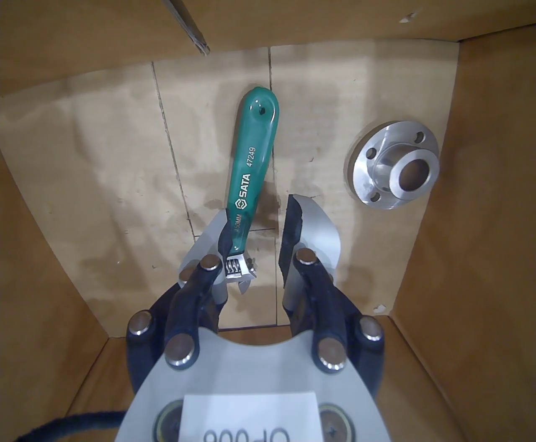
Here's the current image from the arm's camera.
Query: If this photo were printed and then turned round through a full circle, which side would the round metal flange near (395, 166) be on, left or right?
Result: Right
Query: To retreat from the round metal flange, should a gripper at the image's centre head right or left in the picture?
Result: Left
